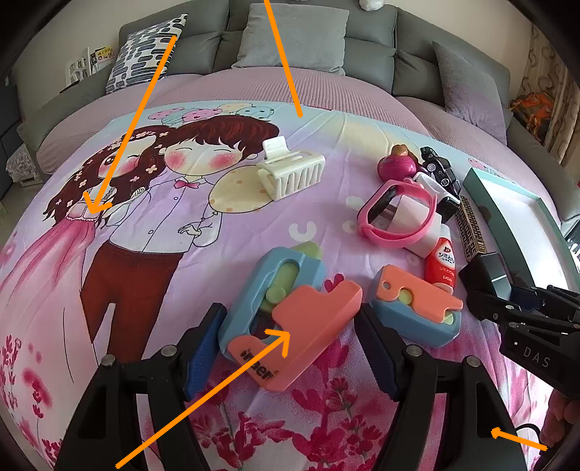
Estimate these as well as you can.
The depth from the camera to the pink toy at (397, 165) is 7.3 in.
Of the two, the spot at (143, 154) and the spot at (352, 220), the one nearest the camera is the spot at (352, 220).
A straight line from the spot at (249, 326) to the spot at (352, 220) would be 4.8 in long.
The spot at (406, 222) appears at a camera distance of 6.1 in.
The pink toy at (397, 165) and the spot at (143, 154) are 11.1 in apart.
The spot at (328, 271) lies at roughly 5.7 in from the camera.
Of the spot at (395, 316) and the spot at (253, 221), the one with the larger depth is the spot at (253, 221).
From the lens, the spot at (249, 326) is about 3.8 in away.
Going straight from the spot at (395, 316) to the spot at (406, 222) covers 3.0 in.
